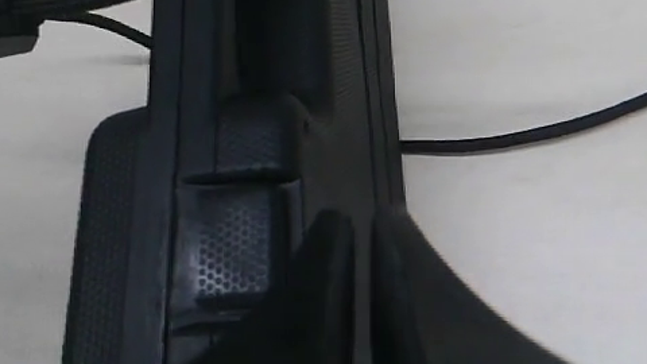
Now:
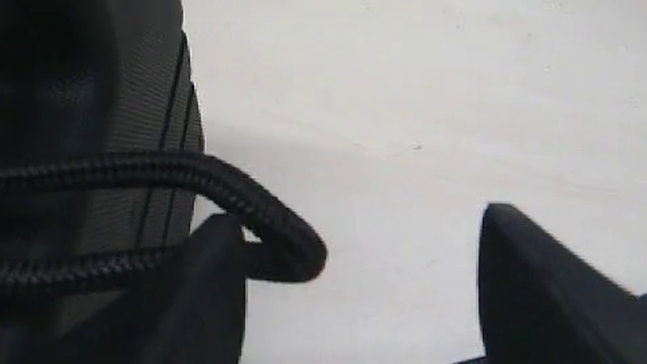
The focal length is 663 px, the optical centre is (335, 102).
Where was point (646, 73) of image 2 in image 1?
out of view
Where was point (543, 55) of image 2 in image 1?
out of view
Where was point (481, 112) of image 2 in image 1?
out of view
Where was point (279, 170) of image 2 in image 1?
out of view
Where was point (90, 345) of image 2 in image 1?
on the gripper
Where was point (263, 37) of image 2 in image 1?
out of view
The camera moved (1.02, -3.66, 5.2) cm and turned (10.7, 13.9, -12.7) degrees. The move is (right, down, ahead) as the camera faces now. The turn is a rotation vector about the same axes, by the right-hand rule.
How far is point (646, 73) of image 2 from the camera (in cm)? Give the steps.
Same point in image 1: out of view, so can't triangulate
Estimated depth ≈ 43.5 cm
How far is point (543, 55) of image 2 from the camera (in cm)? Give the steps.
Same point in image 1: out of view, so can't triangulate
Estimated depth ≈ 43.6 cm
